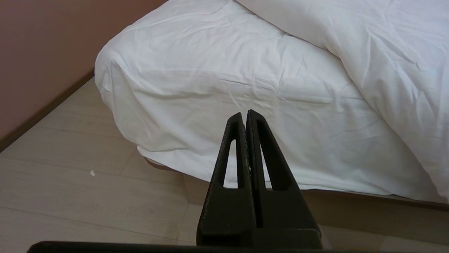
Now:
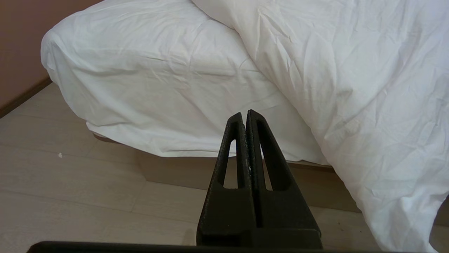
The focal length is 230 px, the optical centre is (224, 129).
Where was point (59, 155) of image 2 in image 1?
[91, 173]
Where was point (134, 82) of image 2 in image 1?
[205, 107]
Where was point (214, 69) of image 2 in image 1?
[307, 95]
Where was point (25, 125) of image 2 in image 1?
[52, 139]
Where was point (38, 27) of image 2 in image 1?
[63, 35]
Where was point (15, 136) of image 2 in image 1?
[43, 151]
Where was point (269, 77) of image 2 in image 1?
[376, 107]
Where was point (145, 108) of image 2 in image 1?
[210, 134]
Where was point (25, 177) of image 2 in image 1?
[58, 198]
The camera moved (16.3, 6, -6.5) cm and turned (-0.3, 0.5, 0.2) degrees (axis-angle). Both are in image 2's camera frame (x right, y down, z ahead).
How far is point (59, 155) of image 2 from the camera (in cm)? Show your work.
Same point in image 1: (91, 173)
Lens distortion: small
Corrected for the turn = (91, 173) rotated by (0.3, -0.5, -0.2) degrees = (89, 172)
Parallax in x = 89 - 59 = 30 px
Pixels from centre = 89 - 224 = -135 px
Depth = (focal length * move right - pixels from centre * move ahead) / parallax = (230 * 16.3 - (-135) * (-6.5)) / 30 = (3749 - 877.5) / 30 = 2871.5 / 30 = 95.7 cm
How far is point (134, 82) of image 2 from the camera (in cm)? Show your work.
Same point in image 1: (205, 107)
Lens distortion: small
Corrected for the turn = (205, 107) rotated by (0.3, -0.5, -0.2) degrees = (203, 106)
Parallax in x = 203 - 134 = 69 px
Pixels from centre = 203 - 224 = -21 px
Depth = (focal length * move right - pixels from centre * move ahead) / parallax = (230 * 16.3 - (-21) * (-6.5)) / 69 = (3749 - 136.5) / 69 = 3612.5 / 69 = 52.4 cm
